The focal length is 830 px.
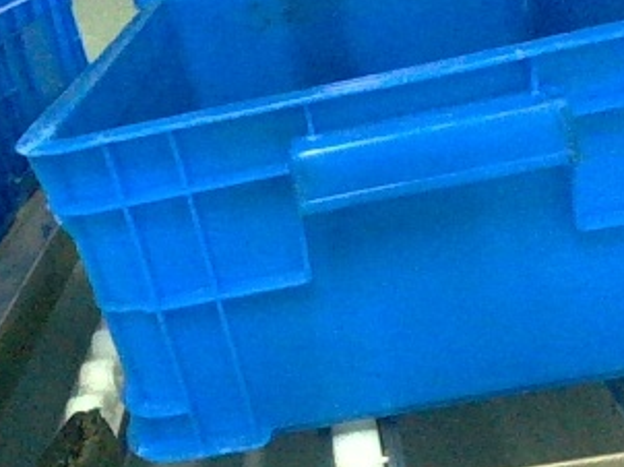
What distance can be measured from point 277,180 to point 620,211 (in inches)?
5.65

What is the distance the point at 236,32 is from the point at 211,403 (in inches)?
17.79

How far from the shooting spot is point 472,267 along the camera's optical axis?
362 millimetres

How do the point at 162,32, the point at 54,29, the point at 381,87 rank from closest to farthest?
1. the point at 381,87
2. the point at 162,32
3. the point at 54,29

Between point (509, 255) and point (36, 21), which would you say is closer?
point (509, 255)

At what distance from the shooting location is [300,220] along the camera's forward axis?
0.343m

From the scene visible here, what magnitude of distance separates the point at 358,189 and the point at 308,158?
22mm

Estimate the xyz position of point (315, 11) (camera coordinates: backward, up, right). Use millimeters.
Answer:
(-747, 199, 2)

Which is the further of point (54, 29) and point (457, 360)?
point (54, 29)

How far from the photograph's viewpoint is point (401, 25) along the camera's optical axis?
76.0 cm

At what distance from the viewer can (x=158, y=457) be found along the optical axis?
39.7cm

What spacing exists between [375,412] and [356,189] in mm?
133

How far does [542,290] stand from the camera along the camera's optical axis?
37.1cm

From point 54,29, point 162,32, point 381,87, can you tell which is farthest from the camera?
point 54,29

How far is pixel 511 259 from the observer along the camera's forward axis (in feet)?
1.187

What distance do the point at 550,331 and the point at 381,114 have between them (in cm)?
13.4

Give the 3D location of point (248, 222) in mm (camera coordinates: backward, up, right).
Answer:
(-343, 5, -27)

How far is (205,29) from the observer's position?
29.40 inches

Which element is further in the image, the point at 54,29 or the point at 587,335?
the point at 54,29

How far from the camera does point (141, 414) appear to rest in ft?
1.266

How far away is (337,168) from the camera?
312 millimetres

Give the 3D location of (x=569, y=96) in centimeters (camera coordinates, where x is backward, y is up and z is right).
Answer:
(-32.7, 5.3, 9.8)

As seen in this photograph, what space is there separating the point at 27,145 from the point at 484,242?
19.4 cm
